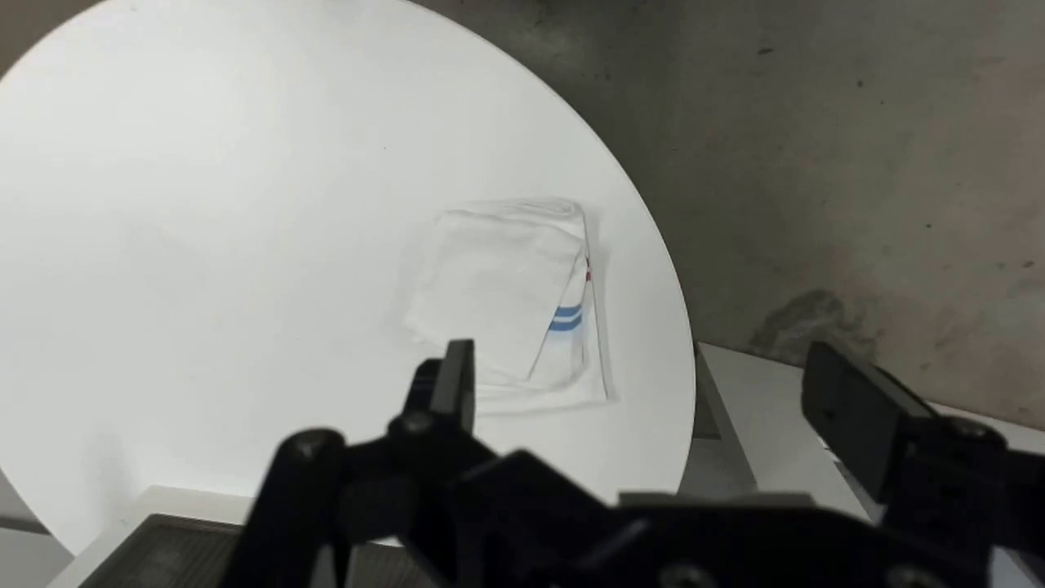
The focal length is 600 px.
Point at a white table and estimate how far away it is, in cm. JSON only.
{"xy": [205, 286], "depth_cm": 68.5}
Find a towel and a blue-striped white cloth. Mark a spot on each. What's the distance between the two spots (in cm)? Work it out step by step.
Towel: at (498, 282), depth ≈ 62.7 cm
Blue-striped white cloth: at (566, 318), depth ≈ 63.4 cm
Offset in the image plane ≈ 8.1 cm
Depth offset = 63.4 - 62.7 = 0.7 cm
Total distance = √(offset in the image plane² + depth offset²) = √(8.1² + 0.7²) = 8.1 cm
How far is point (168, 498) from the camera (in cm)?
77.0
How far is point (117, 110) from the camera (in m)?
0.63
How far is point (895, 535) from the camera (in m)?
0.08
